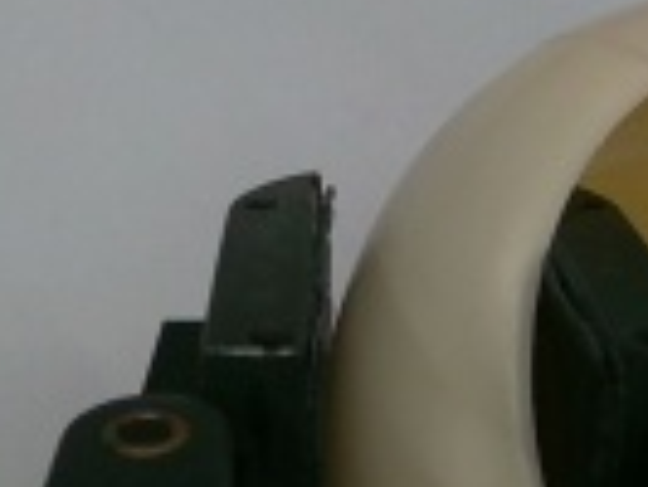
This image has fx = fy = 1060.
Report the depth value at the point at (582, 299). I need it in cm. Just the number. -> 8
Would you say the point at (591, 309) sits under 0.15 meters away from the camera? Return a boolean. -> True
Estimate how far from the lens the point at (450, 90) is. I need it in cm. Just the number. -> 21
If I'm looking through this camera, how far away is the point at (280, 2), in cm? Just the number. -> 22
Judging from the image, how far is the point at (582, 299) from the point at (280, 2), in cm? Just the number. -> 15
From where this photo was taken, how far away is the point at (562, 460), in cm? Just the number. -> 8
